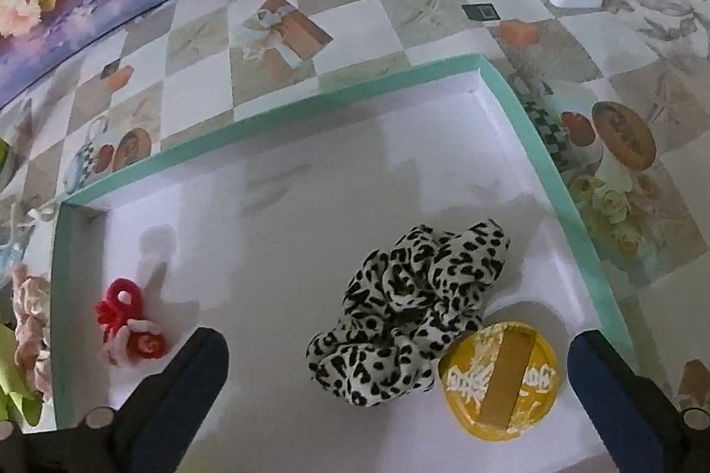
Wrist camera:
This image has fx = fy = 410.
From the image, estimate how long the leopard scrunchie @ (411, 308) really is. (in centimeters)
about 8.7 centimeters

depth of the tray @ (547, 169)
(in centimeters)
about 18.4 centimeters

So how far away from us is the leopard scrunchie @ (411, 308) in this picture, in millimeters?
about 163 millimeters

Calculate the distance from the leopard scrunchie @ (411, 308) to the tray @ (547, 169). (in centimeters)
about 9.1 centimeters

